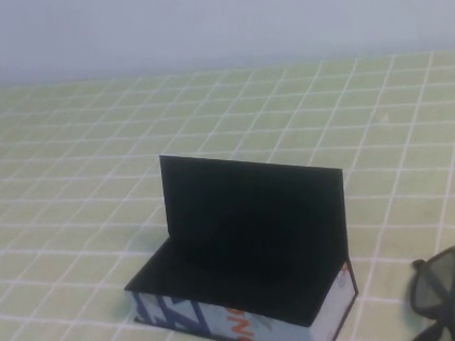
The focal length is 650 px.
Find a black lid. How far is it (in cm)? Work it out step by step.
Pixel: (257, 241)
Endpoints: (230, 307), (259, 164)
Apparent size = sqrt((259 - 230)**2 + (307 - 164)**2) = 146 px
Physical size ~ 10.4 cm
Depth = focal length * physical size / apparent size = 650 * 10.4 / 146 = 46.3 cm
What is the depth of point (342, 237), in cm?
47.5
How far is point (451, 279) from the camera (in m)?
0.45
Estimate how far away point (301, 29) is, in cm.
84.1
